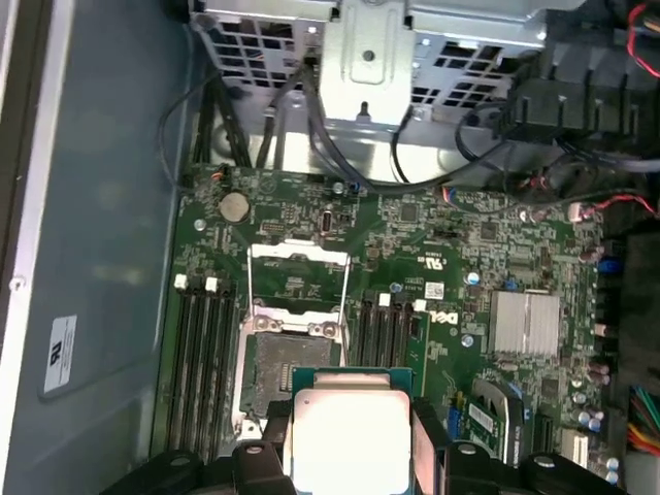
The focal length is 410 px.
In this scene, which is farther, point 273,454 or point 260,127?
point 260,127

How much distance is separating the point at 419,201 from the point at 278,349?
5.62 inches

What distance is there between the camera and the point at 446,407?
0.283 m

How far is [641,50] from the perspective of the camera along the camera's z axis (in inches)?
8.58

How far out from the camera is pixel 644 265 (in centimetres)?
25.1

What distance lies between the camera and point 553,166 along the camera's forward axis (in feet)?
0.927

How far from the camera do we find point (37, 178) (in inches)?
5.44

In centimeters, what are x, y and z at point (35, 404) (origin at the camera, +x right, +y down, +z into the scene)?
(-11.5, 6.0, 15.8)

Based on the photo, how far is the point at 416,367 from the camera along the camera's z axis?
0.279 meters

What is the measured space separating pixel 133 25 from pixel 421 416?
224mm

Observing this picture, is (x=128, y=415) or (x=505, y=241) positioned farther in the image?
(x=505, y=241)

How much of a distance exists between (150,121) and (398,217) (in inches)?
6.72

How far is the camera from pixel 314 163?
307 mm

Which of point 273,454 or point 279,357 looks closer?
point 273,454

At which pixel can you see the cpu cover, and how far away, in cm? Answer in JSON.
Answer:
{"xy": [298, 270], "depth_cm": 28.7}

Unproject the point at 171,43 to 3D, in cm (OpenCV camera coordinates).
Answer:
(-9.8, -13.0, 25.4)

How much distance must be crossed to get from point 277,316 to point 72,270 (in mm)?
132

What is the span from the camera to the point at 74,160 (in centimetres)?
15.8
